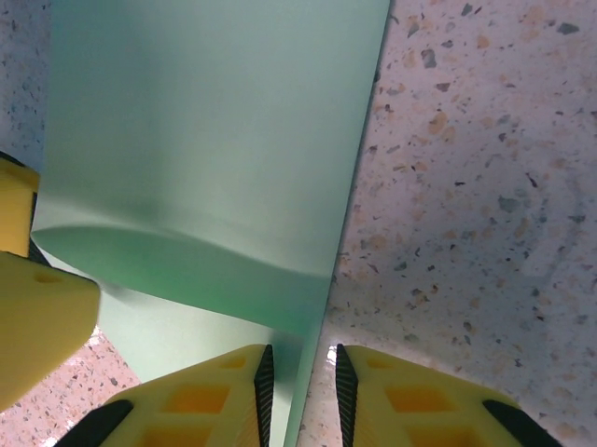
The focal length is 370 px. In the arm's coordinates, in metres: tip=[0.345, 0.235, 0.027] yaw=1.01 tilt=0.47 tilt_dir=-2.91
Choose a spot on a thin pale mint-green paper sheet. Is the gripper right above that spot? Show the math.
Thin pale mint-green paper sheet: at (206, 118)
Spot straight below the gripper: (326, 333)
Offset right in the picture ≈ -0.037 m
Offset up in the picture ≈ 0.065 m
Picture right, in the arm's axes = (cos(yaw), sin(yaw)) = (cos(1.01), sin(1.01)) = (0.532, 0.847)
Picture up, in the arm's axes = (-sin(yaw), cos(yaw)) = (-0.847, 0.532)
Move = offset right · picture right + offset up · picture up = -0.037 · (0.532, 0.847) + 0.065 · (-0.847, 0.532) = (-0.075, 0.003) m
Target = tip + move = (0.345, 0.235) + (-0.075, 0.003) = (0.270, 0.238) m
Length of the move = √((-0.075)² + 0.003²) = 0.075 m
Lined up (within 0.02 m)? 0.075 ≥ 0.02, so no
